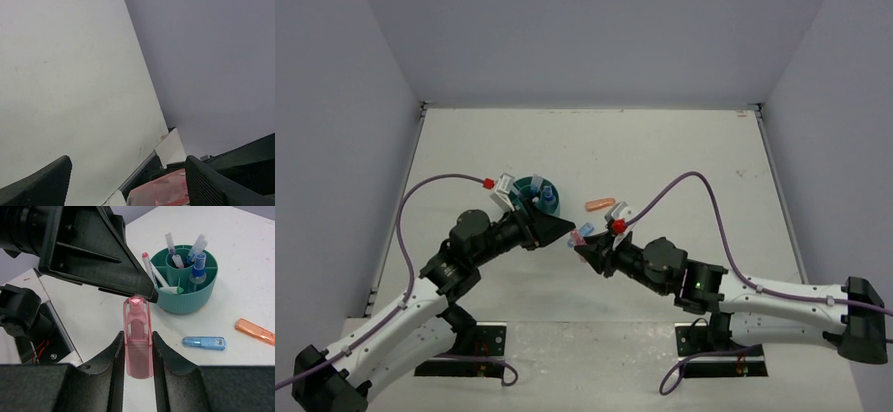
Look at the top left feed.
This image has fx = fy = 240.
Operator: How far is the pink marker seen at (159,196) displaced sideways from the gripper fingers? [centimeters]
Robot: right: 2.3
